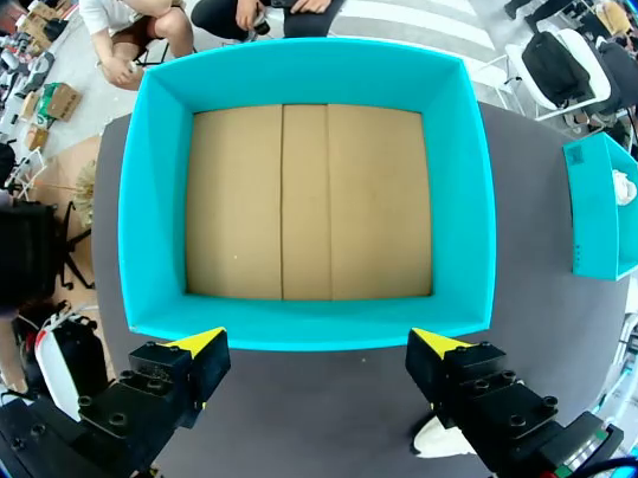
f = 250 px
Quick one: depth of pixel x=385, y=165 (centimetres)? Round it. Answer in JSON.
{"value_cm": 33}
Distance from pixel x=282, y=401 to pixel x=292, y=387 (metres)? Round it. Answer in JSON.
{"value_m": 0.04}
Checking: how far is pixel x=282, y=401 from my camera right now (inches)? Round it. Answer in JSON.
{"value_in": 13}
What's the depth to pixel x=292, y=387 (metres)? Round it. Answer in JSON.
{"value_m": 0.34}
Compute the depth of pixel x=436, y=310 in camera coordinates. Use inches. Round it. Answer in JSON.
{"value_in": 10}
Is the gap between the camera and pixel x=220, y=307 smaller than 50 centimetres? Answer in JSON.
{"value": true}
